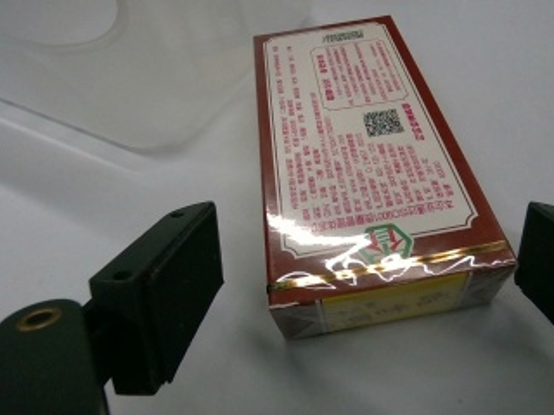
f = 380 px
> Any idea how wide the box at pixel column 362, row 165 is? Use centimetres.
roughly 5.8 centimetres
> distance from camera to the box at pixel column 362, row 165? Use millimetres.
108 millimetres from the camera.
